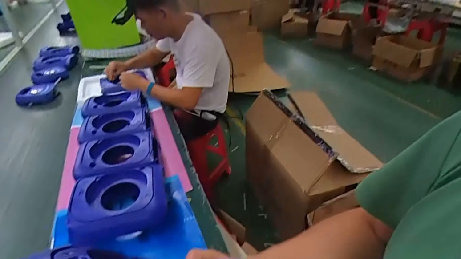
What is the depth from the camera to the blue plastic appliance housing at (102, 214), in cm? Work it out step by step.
Edges: (67, 217), (167, 197)
Actual size parallel to the image plane ≈ 26.3 cm
Apparent size = sqrt((167 - 67)^2 + (217 - 197)^2) = 102 px
Focal length ≈ 280 px
Depth = focal length * actual size / apparent size = 280 * 26.3 / 102 = 72.2 cm
